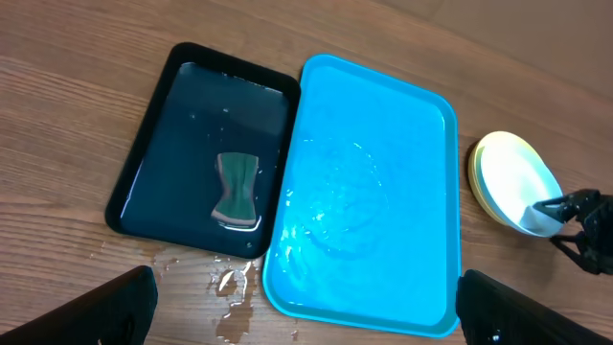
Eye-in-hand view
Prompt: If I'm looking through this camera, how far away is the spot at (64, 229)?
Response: 34.4 cm.

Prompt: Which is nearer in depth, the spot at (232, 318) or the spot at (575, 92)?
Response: The spot at (232, 318).

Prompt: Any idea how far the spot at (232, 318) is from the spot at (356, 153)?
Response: 29.4 cm.

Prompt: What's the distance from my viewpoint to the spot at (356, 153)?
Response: 49.7 cm.

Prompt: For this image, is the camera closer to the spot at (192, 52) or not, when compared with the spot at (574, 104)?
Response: Yes.

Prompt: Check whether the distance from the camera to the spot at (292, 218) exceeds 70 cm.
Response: No.

